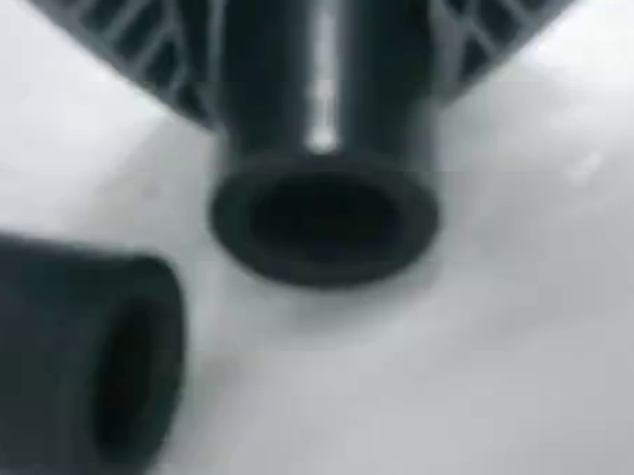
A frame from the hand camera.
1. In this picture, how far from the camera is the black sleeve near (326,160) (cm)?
7.0 cm
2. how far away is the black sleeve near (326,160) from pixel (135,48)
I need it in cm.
2.6 cm
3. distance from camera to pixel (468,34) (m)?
0.071 m
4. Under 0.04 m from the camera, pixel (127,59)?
no
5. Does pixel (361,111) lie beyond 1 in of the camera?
yes
